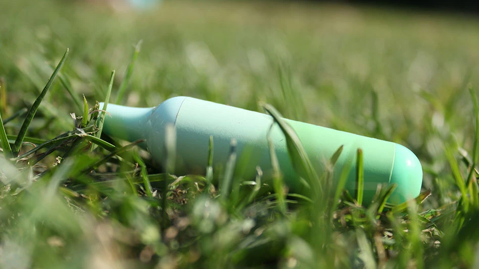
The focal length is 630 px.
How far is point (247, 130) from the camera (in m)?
0.188
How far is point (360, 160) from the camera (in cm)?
18.1
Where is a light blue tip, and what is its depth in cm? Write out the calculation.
Position in the image: (405, 175)
Edges: (405, 201), (406, 148)
Size in the image = sqrt((406 - 405)^2 + (201 - 148)^2) = 53 px
Physical size ≈ 1.6 cm
Depth = focal length * physical size / size in the image = 630 * 1.6 / 53 = 19.0 cm
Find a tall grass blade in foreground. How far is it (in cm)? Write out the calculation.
Position in the image: (36, 107)
Edges: (12, 153), (67, 48)
Size in the image = sqrt((67 - 12)^2 + (153 - 48)^2) = 119 px
Physical size ≈ 3.5 cm
Depth = focal length * physical size / size in the image = 630 * 3.5 / 119 = 18.5 cm
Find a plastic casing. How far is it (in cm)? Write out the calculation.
Position in the image: (257, 144)
Edges: (100, 106), (421, 172)
Size in the image = sqrt((421 - 100)^2 + (172 - 106)^2) = 328 px
Physical size ≈ 9.7 cm
Depth = focal length * physical size / size in the image = 630 * 9.7 / 328 = 18.6 cm
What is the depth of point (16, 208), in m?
0.168
